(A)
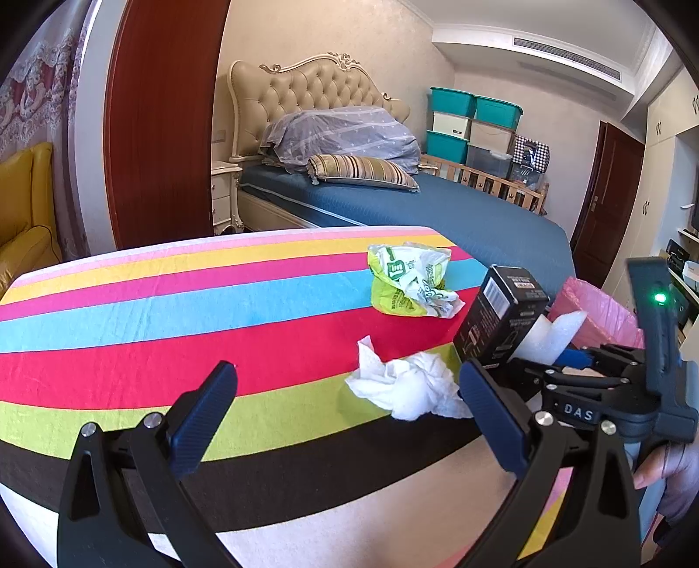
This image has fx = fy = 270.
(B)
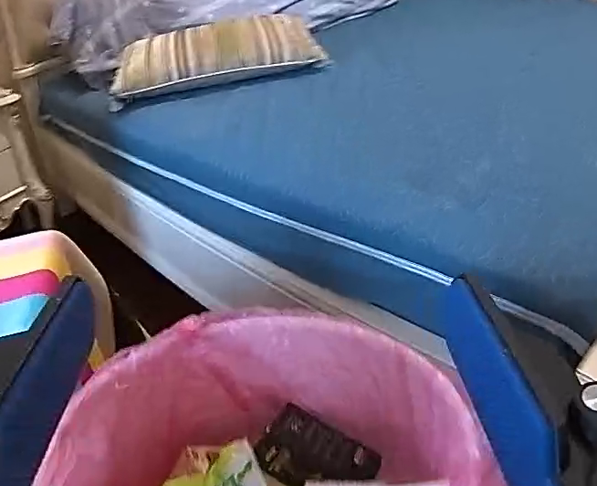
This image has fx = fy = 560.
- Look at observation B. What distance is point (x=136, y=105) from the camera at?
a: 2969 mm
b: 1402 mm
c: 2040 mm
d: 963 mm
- b
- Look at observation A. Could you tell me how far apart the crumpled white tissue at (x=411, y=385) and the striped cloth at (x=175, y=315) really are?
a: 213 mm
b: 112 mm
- a
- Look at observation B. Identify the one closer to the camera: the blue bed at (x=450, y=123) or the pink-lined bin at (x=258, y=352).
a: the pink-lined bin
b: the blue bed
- a
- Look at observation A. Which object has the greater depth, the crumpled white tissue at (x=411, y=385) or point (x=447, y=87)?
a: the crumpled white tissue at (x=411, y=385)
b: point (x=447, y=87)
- b
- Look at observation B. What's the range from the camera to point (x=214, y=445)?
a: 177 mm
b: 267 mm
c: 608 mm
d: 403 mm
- d
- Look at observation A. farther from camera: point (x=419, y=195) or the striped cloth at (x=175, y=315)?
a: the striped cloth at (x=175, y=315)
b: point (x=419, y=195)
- b
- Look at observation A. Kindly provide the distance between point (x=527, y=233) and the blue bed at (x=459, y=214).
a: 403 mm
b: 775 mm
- a
